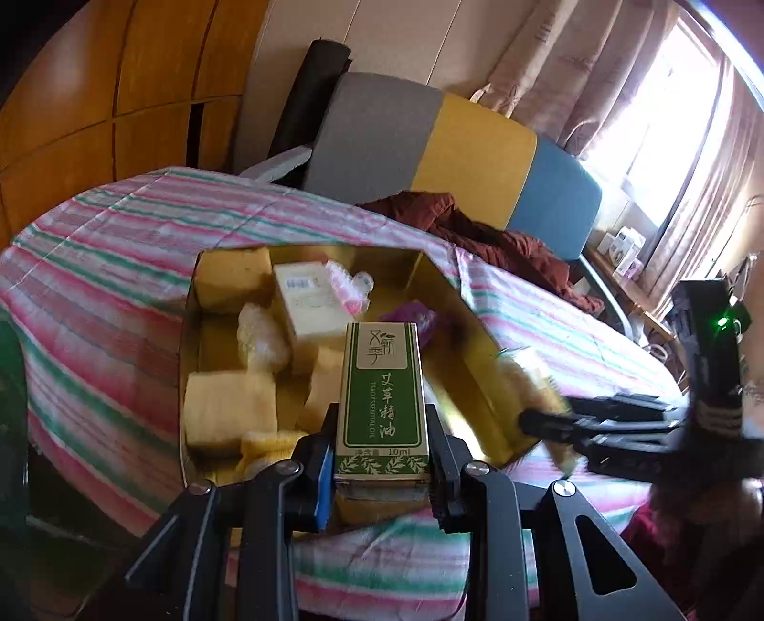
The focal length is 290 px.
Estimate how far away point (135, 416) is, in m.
0.172
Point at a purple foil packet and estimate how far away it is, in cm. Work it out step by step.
Location: (415, 311)
Edge pixels: (396, 309), (433, 334)
Size in pixels = sqrt((433 - 396)^2 + (334 - 309)^2) = 45 px
True size ≈ 4.7 cm
Distance = focal length * true size / size in pixels = 290 * 4.7 / 45 = 30.3 cm
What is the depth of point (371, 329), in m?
0.124
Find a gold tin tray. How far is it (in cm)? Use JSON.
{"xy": [476, 401], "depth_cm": 29.0}
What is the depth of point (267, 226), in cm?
41.4
